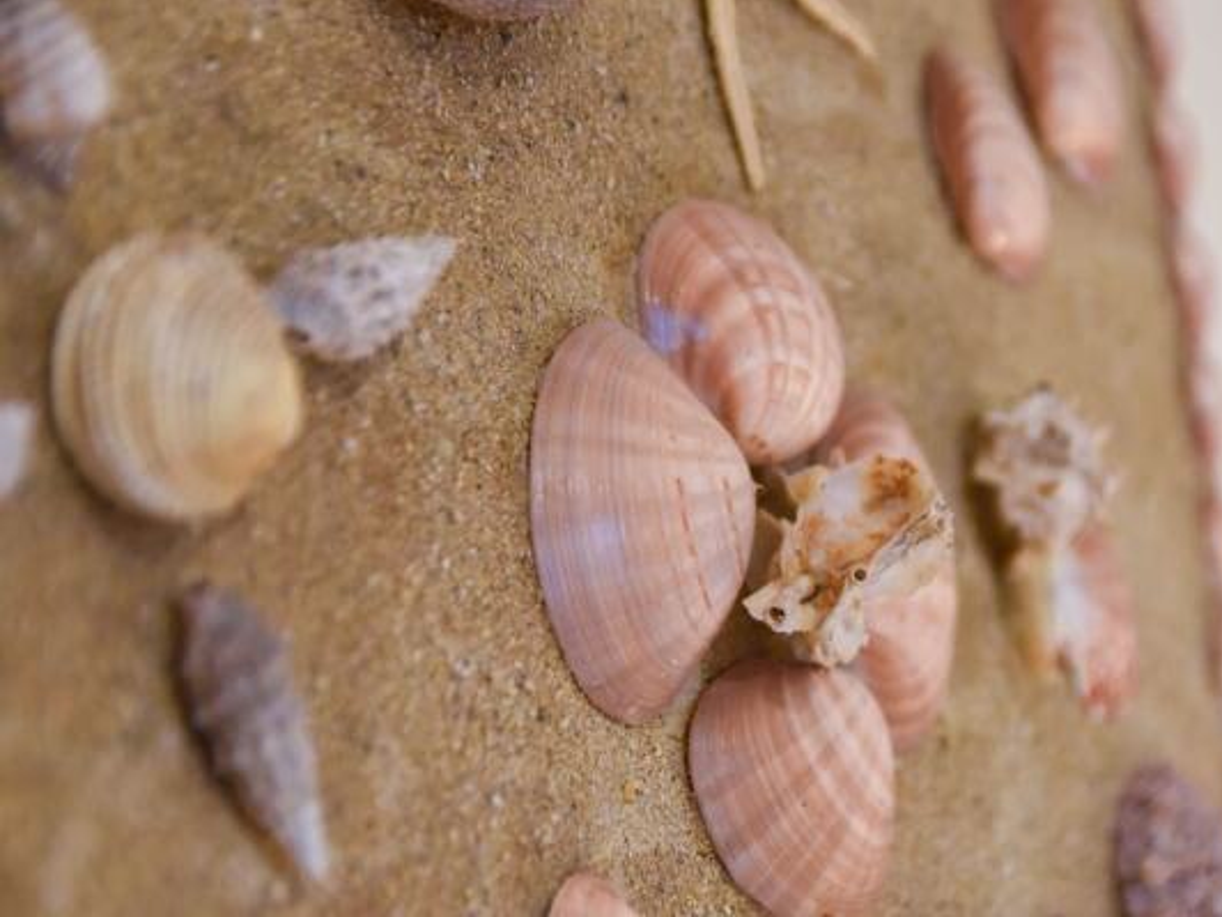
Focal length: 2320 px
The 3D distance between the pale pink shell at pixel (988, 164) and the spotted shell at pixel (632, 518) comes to 0.085 m.
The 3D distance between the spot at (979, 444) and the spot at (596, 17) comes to 0.069 m.
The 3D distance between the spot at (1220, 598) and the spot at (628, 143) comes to 0.126 m.
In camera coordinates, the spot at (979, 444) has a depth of 0.253 m.
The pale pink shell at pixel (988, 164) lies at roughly 0.262 m from the camera.
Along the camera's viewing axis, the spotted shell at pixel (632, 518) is 0.195 m out.
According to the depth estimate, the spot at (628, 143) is 0.215 m from the camera.
